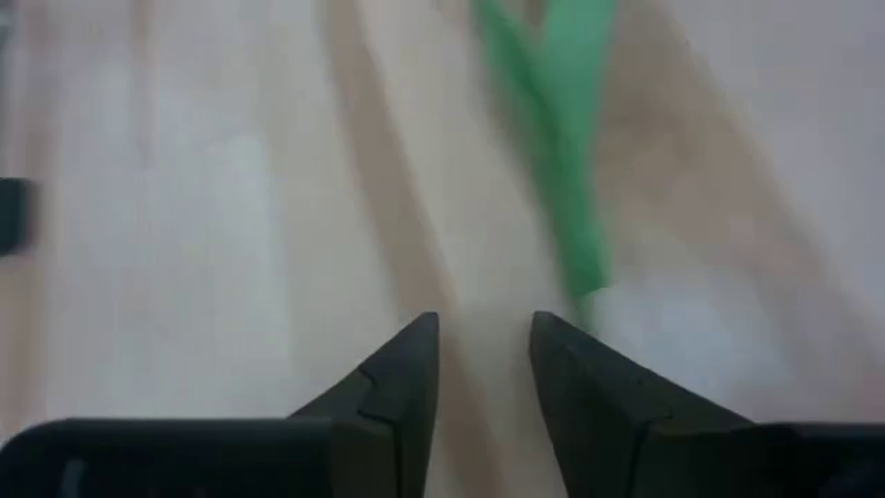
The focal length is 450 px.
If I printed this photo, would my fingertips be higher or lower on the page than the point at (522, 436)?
higher
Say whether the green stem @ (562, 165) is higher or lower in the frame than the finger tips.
higher
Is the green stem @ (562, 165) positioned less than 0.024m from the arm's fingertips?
no
